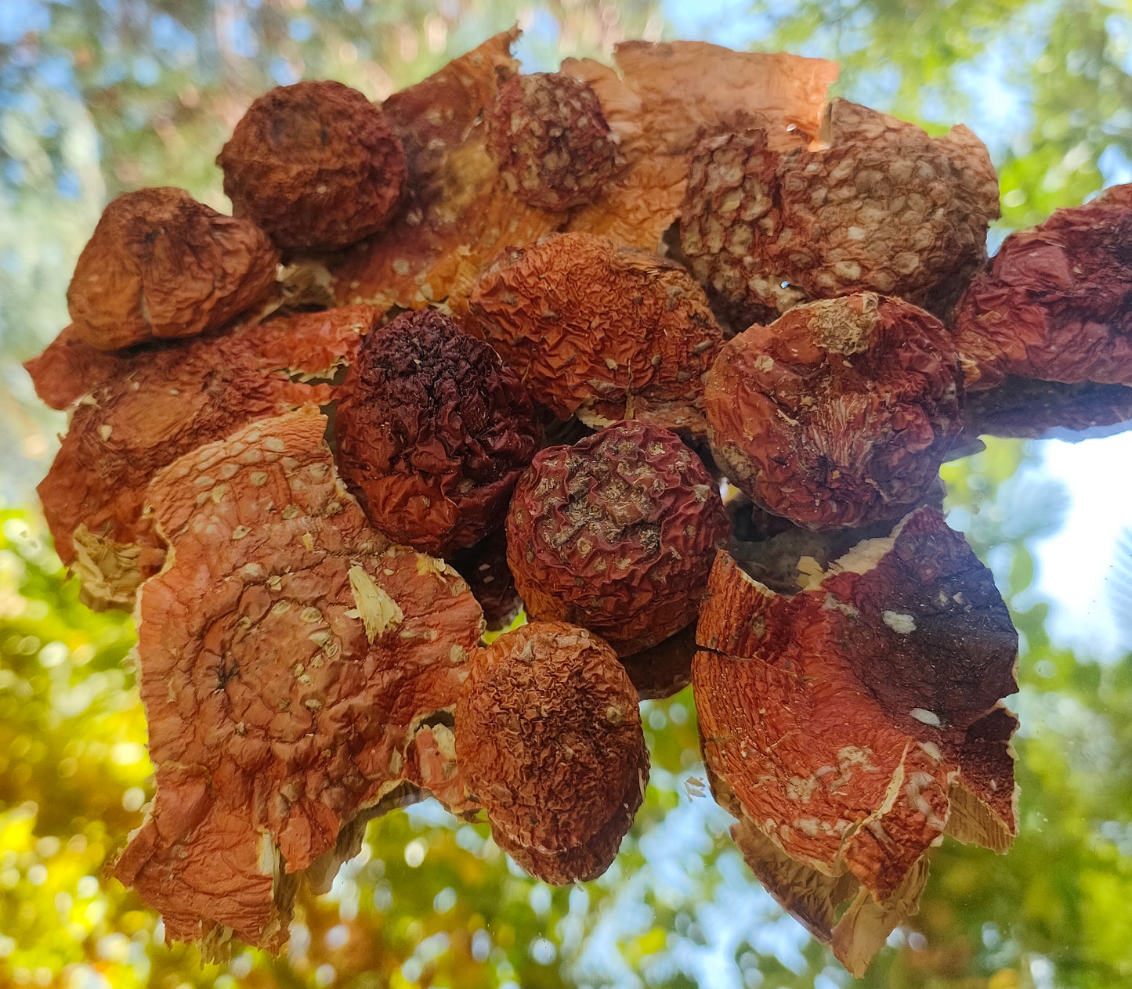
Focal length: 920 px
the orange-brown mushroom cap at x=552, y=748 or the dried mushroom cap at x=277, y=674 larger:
dried mushroom cap
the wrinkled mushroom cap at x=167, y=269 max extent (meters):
0.040
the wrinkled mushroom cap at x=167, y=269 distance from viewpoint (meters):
0.174
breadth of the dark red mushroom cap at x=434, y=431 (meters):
0.035
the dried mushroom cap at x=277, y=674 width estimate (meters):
0.055
